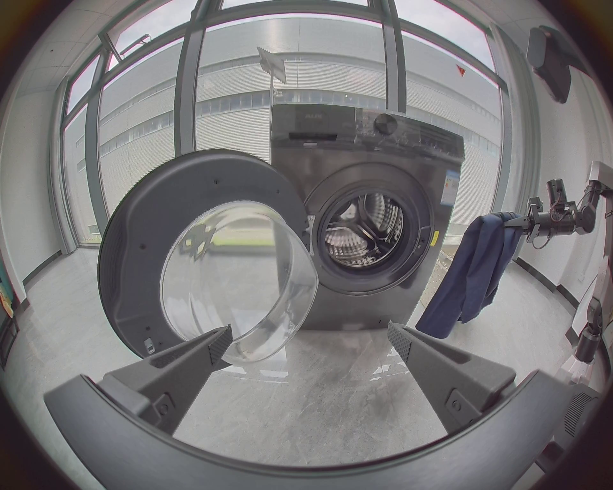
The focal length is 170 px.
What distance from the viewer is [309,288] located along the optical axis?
35.4cm

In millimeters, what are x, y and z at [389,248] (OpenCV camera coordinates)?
(334, 17, 624)

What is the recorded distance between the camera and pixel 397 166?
397 millimetres

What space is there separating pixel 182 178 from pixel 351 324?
0.750 meters

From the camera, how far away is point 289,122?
35.2 centimetres

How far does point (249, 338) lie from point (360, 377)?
49.2cm

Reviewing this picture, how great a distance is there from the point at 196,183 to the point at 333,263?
45.7cm

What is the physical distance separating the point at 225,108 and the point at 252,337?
140.8 cm

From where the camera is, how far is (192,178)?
0.178 metres

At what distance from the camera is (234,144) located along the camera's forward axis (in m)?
1.034

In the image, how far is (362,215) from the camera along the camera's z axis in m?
0.759

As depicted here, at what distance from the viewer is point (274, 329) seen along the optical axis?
1.068ft

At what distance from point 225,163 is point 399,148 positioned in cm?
42.4

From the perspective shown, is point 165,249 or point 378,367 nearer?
point 165,249

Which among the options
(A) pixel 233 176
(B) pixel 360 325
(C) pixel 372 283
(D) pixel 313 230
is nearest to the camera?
(A) pixel 233 176

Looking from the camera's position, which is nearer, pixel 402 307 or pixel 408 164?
pixel 408 164

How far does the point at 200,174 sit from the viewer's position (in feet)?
0.611

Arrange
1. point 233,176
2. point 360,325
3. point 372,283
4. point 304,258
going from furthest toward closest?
point 360,325 > point 372,283 > point 304,258 > point 233,176

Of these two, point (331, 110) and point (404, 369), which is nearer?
point (331, 110)

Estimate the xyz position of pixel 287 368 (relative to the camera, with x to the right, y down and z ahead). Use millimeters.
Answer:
(-71, 477, 540)

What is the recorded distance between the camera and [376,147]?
1.230ft

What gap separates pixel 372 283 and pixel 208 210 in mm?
555

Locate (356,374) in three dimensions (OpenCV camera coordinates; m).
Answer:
(0.192, 0.496, 0.518)
